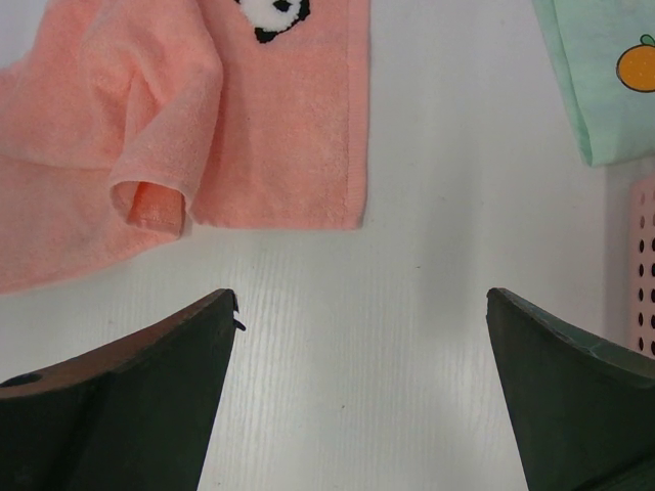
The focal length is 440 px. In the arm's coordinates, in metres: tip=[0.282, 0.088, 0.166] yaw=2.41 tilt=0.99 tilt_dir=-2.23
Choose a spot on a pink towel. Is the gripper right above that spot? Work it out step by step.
Pink towel: at (175, 112)
Going straight down, the gripper lands at: (385, 292)
Gap right in the picture ≈ -0.132 m
Gap up in the picture ≈ 0.115 m
Picture right, in the arm's axes = (cos(yaw), sin(yaw)) = (cos(2.41), sin(2.41)) = (-0.744, 0.668)
Picture up, in the arm's axes = (-sin(yaw), cos(yaw)) = (-0.668, -0.744)
Move = gap right × picture right + gap up × picture up = -0.132 × (-0.744, 0.668) + 0.115 × (-0.668, -0.744) = (0.021, -0.174) m
Target = tip + move = (0.282, 0.088) + (0.021, -0.174) = (0.303, -0.086) m
Length of the move = √(0.021² + (-0.174)²) = 0.175 m
Lined up (within 0.02 m)? 0.175 ≥ 0.02, so no
